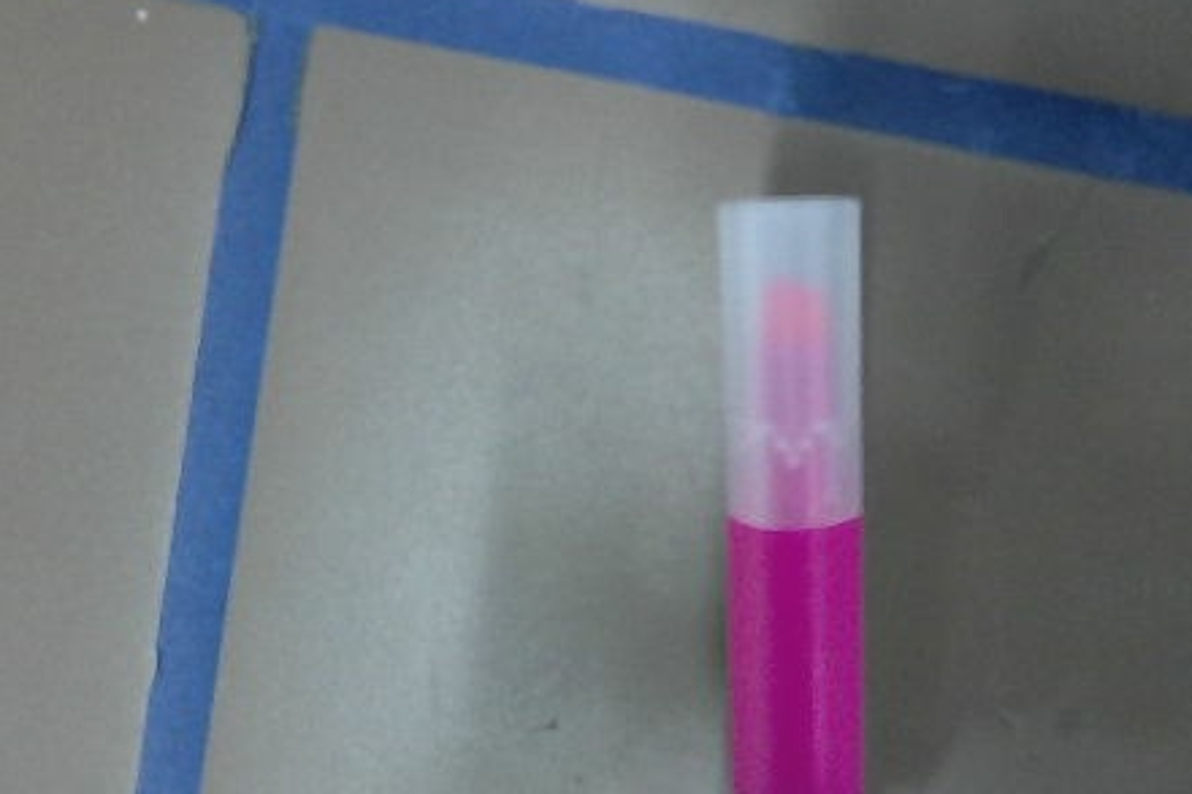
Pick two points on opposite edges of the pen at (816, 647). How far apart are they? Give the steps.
Real size ≈ 1.6 cm
Opposite edges: (731, 649), (863, 646)
Size in the image = √((863 − 731)² + (649 − 646)²) = 132 px
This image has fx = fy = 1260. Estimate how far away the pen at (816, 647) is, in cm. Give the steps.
Depth = focal length × real size / size in the image = 1260 × 1.6 / 132 = 15.3 cm
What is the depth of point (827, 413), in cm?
14.6
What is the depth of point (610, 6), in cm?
17.4
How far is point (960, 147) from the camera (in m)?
0.175
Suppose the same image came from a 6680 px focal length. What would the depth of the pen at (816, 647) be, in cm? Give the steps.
Depth = focal length × real size / size in the image = 6680 × 1.6 / 132 = 81.0 cm
